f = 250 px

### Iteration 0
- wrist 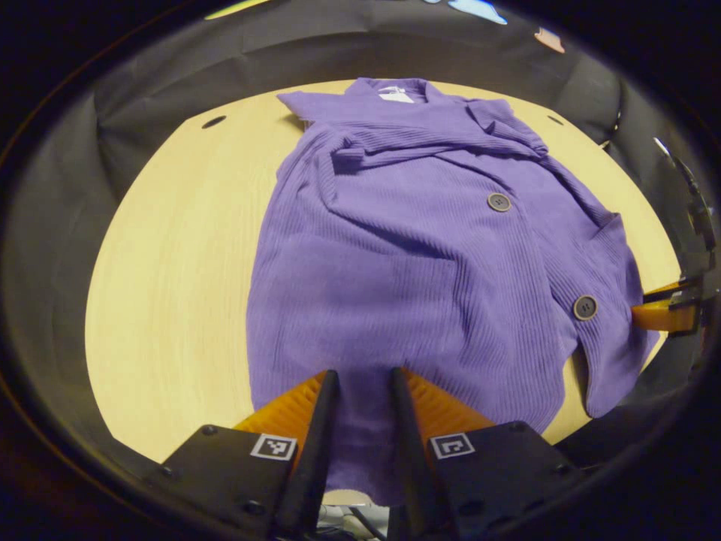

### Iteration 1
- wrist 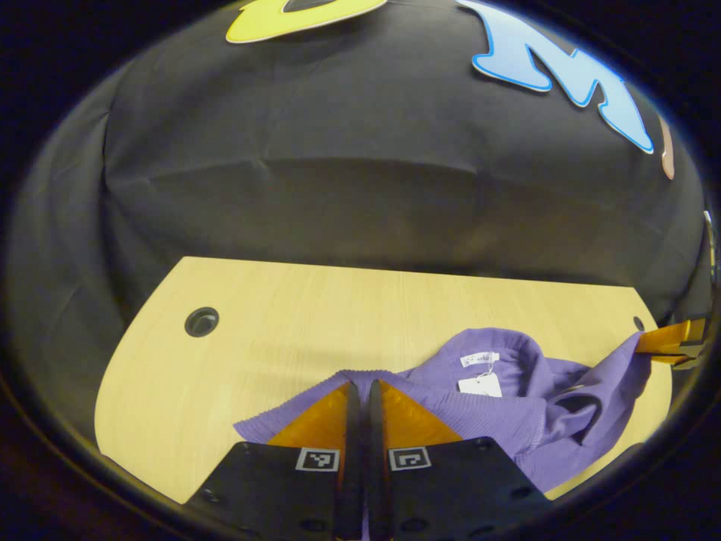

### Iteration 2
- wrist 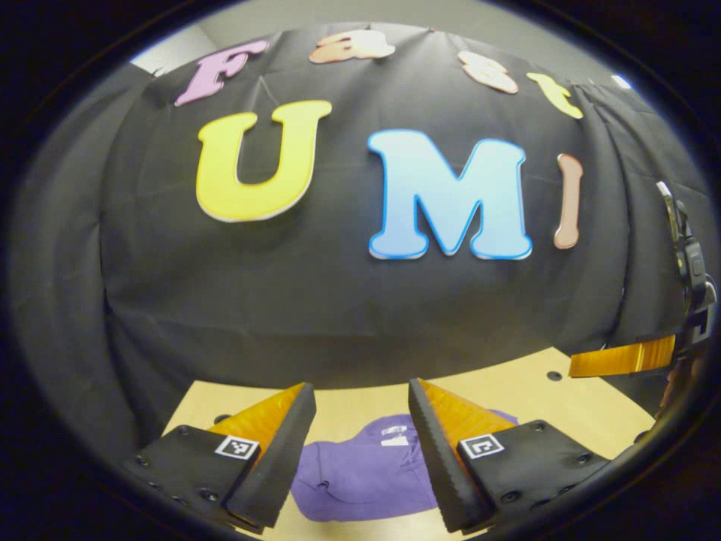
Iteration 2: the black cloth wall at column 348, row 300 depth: 51.7 centimeters
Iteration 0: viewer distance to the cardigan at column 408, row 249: 16.7 centimeters
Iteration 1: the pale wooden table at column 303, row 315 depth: 30.9 centimeters
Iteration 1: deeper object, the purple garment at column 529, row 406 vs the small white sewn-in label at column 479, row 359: the small white sewn-in label
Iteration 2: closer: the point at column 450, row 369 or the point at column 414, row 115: the point at column 414, row 115
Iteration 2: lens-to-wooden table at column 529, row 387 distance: 46.2 centimeters
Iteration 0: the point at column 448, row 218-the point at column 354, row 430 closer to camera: the point at column 354, row 430
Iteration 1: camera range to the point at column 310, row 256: 45.0 centimeters
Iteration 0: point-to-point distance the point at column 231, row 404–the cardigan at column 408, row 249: 18.1 centimeters
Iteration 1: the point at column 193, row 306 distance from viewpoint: 29.1 centimeters
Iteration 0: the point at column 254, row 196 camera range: 21.5 centimeters
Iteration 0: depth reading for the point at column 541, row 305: 14.0 centimeters
